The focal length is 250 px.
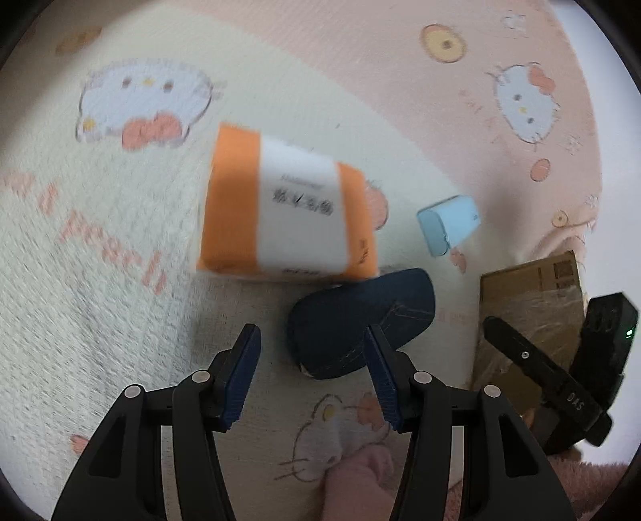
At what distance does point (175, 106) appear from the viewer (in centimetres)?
14.4

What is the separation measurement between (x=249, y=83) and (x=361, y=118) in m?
0.146

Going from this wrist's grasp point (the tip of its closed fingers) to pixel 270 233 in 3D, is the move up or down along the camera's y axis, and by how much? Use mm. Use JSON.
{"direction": "up", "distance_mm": 53}

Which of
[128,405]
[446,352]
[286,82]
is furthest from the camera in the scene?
[446,352]

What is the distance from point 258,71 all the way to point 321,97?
0.258 feet

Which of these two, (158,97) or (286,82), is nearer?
(158,97)

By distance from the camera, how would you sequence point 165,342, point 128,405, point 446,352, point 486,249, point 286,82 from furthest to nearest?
point 486,249
point 446,352
point 286,82
point 165,342
point 128,405

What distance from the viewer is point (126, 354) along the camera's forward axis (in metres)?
0.107

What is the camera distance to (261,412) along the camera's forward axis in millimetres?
146

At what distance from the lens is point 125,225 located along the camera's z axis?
11.9 cm

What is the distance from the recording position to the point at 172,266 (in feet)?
0.436

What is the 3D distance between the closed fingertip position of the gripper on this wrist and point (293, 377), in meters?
0.058

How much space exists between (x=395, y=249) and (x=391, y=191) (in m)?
0.069

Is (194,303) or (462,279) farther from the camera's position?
(462,279)

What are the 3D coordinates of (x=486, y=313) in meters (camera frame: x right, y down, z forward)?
(0.293, 0.080, 0.347)

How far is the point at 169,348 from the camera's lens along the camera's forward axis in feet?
0.403

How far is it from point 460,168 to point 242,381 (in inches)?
17.24

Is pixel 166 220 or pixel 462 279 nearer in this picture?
pixel 166 220

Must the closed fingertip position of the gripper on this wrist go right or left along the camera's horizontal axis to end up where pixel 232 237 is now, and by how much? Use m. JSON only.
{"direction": "left", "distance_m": 0.043}

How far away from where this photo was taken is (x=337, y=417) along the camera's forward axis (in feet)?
0.577

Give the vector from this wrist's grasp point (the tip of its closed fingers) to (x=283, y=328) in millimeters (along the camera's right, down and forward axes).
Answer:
(-23, 8, 37)

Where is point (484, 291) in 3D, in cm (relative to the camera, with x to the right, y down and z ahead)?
(29.8, 4.4, 36.7)

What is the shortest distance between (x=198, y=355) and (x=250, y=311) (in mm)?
46

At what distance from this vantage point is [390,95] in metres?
0.268

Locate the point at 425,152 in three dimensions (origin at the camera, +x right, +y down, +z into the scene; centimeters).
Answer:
(16.7, -17.8, 32.8)

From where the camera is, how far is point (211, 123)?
0.160m

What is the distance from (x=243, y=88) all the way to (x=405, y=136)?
239 millimetres
